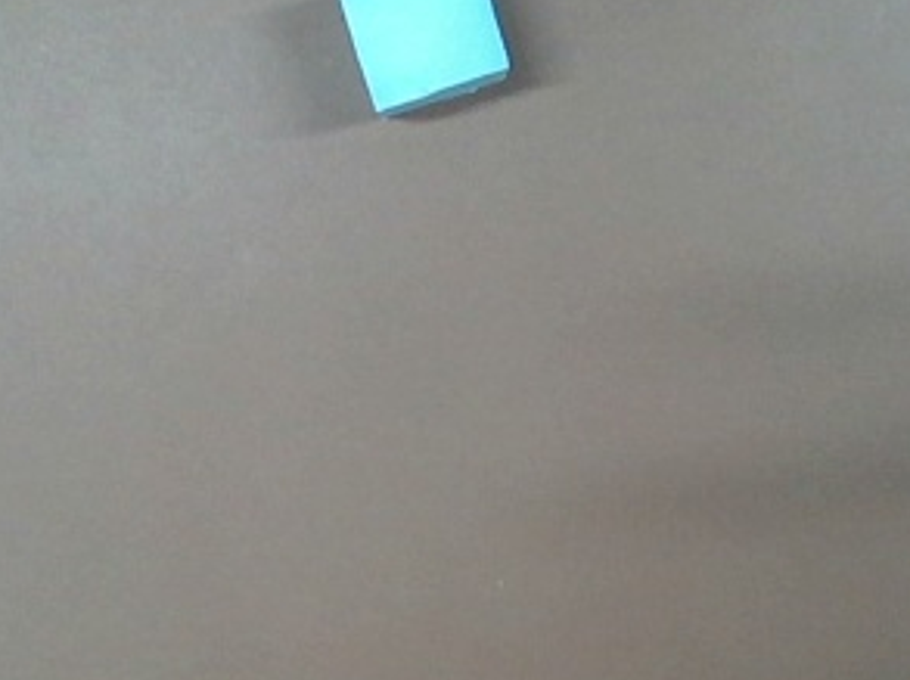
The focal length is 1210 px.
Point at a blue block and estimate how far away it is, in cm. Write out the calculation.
Position in the image: (417, 7)
Edges: (354, 46), (490, 3)
Size in the image = √((490 − 354)² + (46 − 3)²) = 143 px
Real size ≈ 6.1 cm
Distance = focal length × real size ÷ size in the image = 1210 × 6.1 ÷ 143 = 51.6 cm
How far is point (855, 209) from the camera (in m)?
0.585
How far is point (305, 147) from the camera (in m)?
0.579
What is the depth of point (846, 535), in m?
0.620
